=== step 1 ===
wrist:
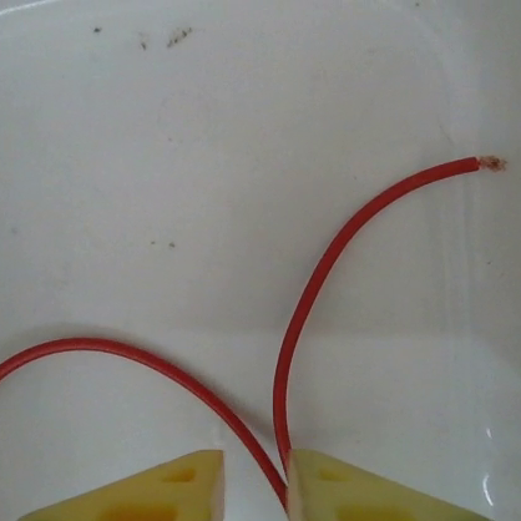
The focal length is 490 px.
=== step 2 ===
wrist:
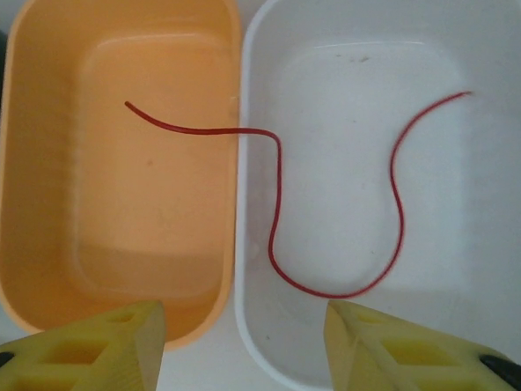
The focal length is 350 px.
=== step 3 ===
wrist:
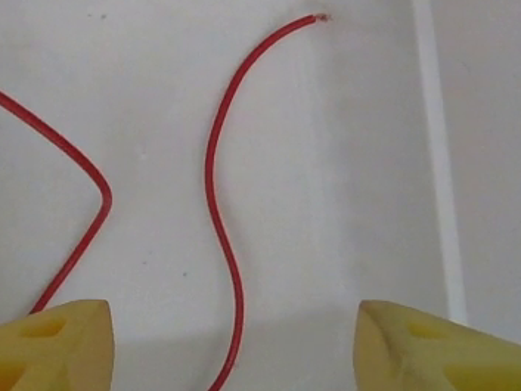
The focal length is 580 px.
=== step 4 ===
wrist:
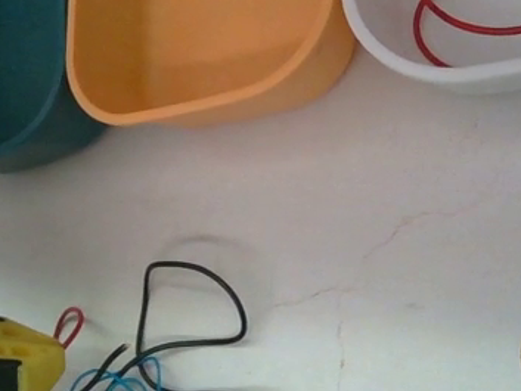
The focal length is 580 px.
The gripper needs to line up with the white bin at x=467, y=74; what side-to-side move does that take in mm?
86 to the right

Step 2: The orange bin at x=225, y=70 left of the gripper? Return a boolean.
True

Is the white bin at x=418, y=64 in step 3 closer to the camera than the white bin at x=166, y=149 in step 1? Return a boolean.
False

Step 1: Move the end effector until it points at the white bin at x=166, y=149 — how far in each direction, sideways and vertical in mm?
21 to the left, then 53 up

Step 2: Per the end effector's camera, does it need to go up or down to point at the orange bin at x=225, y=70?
up

